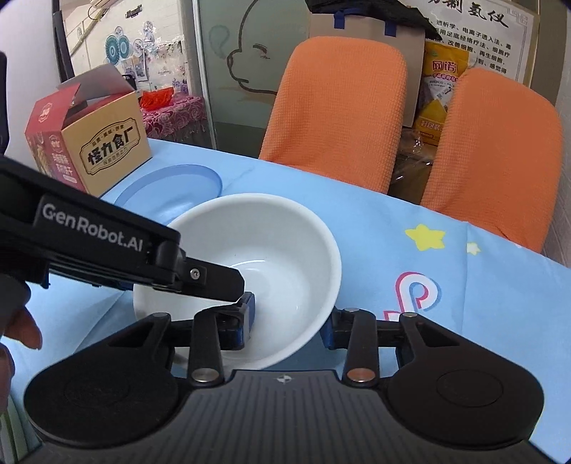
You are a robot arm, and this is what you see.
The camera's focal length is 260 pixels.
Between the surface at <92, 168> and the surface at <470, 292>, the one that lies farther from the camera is the surface at <92, 168>.
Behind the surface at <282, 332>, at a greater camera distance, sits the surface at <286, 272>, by 2.7 cm.
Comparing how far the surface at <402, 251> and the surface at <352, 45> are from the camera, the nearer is the surface at <402, 251>.
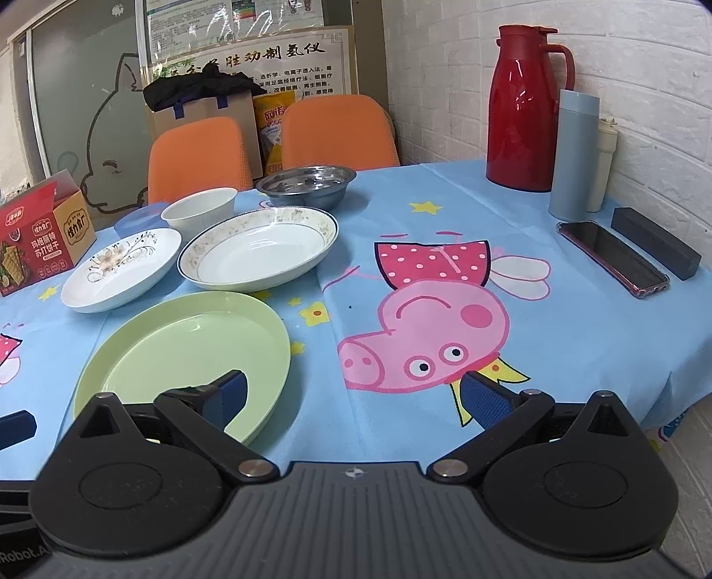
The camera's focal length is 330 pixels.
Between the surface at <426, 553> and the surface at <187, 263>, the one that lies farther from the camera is the surface at <187, 263>.
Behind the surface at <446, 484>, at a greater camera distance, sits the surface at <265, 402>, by 13.9 cm.
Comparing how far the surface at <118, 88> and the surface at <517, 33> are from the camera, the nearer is the surface at <517, 33>.
